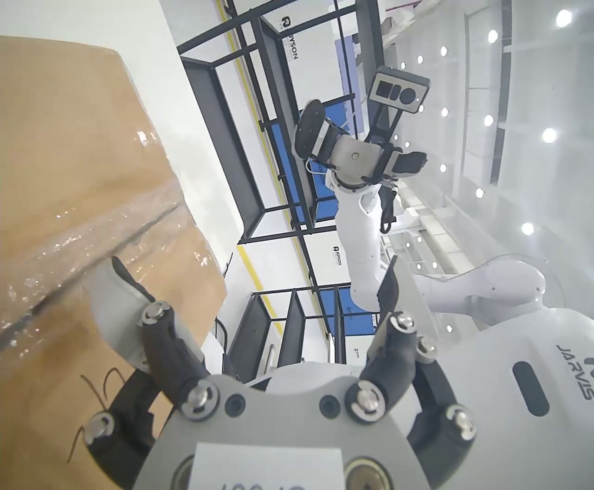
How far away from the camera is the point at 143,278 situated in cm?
15.0

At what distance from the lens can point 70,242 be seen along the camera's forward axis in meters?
0.110

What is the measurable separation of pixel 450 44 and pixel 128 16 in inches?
231.32

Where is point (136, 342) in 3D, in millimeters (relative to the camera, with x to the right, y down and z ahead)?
(-52, 33, 76)

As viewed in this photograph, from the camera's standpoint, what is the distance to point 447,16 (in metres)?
3.594

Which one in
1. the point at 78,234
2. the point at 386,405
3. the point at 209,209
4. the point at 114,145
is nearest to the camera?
the point at 386,405

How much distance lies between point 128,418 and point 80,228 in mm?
102

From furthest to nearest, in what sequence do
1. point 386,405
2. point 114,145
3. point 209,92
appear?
point 209,92 > point 114,145 > point 386,405

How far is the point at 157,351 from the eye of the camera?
0.068 metres

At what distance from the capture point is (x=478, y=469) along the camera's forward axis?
23.9cm

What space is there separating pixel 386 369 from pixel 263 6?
0.929 meters

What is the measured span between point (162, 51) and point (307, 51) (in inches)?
95.11

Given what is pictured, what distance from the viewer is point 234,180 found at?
3.684 feet

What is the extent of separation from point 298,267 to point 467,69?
187.68 inches

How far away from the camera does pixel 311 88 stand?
236.2 centimetres

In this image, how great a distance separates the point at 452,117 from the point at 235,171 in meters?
5.177

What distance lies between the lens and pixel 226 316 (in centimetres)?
159.1

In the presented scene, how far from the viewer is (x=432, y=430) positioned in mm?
61

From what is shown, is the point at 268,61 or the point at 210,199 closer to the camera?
the point at 210,199

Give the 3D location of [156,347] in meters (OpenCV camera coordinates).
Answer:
(-0.040, 0.031, 0.069)

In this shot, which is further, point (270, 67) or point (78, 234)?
point (270, 67)

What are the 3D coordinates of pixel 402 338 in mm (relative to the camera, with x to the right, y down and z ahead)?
(39, 30, 73)

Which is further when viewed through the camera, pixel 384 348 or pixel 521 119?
pixel 521 119
